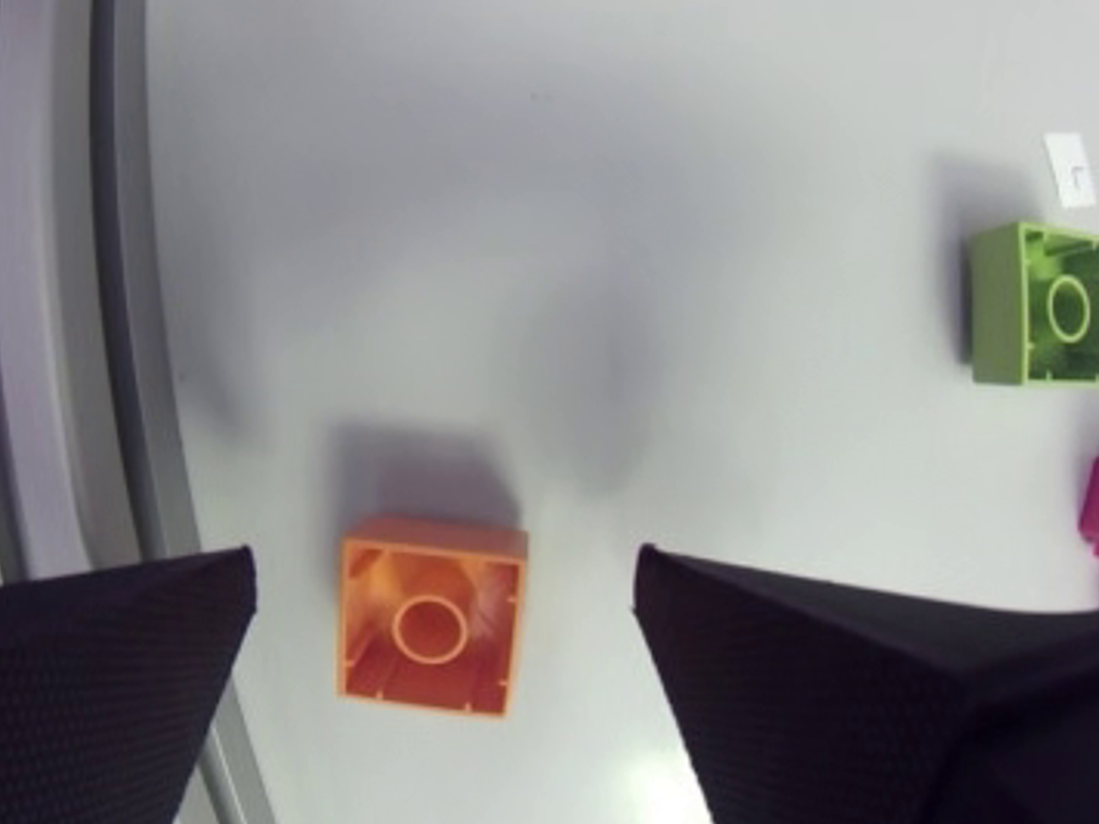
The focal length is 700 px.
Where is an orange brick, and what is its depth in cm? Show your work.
Pixel: (430, 621)
Opposite edges: (341, 609), (520, 623)
Size in pixels = sqrt((520 - 341)^2 + (623 - 609)^2) = 180 px
Physical size: about 3.1 cm
Depth = focal length * physical size / size in pixels = 700 * 3.1 / 180 = 12.1 cm
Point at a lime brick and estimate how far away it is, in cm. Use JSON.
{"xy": [1038, 303], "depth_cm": 10.2}
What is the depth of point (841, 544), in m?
0.127
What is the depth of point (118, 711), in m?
0.063
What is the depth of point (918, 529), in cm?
12.4
